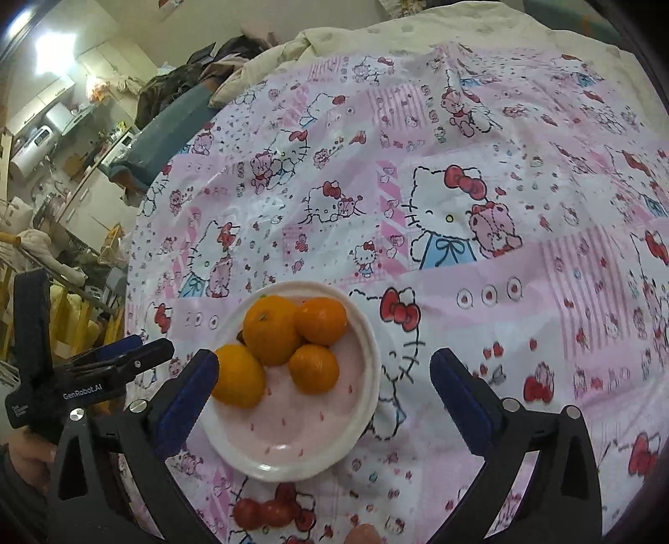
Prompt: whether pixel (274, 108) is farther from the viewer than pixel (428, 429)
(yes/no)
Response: Yes

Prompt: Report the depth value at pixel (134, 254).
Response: 41.8 centimetres

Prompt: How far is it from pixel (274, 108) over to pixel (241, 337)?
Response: 47.1 centimetres

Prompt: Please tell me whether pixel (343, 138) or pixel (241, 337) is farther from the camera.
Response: Pixel (343, 138)

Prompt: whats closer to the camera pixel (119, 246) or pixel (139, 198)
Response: Pixel (139, 198)

